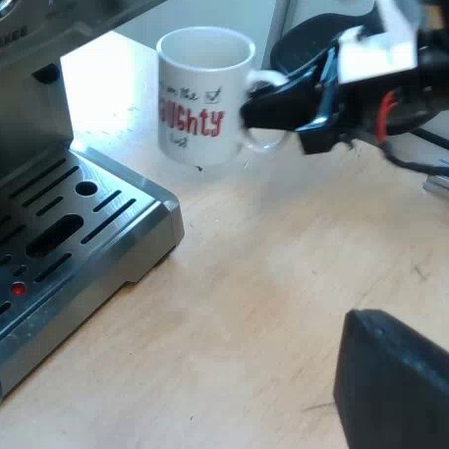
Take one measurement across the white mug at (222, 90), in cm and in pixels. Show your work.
Real size ≈ 11.5 cm
Opposite edges: (221, 29), (224, 163)
Size in the image = √((224 − 221)² + (163 − 29)²) = 134 px
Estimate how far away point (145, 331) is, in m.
0.466
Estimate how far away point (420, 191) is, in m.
0.610
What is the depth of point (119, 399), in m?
0.424
